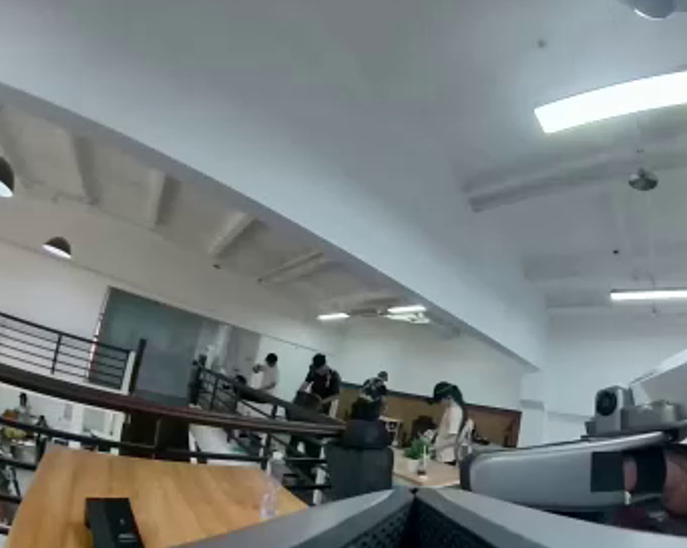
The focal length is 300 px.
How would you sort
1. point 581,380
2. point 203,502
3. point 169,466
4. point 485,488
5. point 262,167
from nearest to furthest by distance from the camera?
point 485,488
point 203,502
point 169,466
point 262,167
point 581,380

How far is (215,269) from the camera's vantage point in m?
6.70

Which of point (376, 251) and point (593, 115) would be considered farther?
point (376, 251)

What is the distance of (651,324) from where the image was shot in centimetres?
271.4

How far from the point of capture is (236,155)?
5.366ft

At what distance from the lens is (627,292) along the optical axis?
231.9 cm

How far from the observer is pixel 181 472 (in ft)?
3.48

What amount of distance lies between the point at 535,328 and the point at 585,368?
37.38 inches

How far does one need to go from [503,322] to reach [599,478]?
335.3cm

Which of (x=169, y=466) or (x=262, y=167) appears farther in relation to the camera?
(x=262, y=167)

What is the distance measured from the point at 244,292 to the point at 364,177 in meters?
5.45

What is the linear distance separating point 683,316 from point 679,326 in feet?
0.52

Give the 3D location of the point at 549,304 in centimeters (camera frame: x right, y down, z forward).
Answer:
(304.3, 34.5, 386.5)

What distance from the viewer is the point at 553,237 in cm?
287.6

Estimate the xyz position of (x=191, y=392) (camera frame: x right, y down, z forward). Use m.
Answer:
(-3.241, 2.302, 5.924)

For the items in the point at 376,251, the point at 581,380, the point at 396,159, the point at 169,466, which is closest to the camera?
the point at 169,466

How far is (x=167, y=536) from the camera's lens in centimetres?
59.0

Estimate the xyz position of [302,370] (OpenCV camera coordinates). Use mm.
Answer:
(-933, 2034, 6397)

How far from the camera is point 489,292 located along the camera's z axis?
2918 millimetres

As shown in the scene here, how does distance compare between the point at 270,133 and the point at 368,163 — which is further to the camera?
the point at 368,163

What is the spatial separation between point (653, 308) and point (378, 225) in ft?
11.90

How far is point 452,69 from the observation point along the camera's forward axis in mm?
1941

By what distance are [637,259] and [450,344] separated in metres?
3.32
